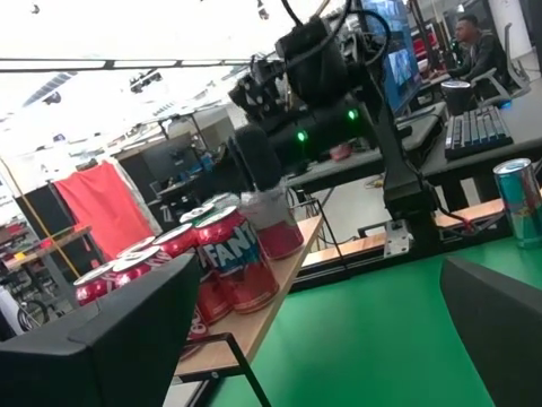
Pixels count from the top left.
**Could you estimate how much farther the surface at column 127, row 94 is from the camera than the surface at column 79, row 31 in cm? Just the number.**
117.5

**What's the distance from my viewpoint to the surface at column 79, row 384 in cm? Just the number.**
5.7

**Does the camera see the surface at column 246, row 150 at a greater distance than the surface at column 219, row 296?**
No

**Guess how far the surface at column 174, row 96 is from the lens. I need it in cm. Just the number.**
499.9

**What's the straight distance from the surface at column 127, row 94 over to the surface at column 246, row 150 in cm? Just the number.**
505.6

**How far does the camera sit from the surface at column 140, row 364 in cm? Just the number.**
7.5

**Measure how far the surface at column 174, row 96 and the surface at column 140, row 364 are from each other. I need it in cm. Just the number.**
529.3

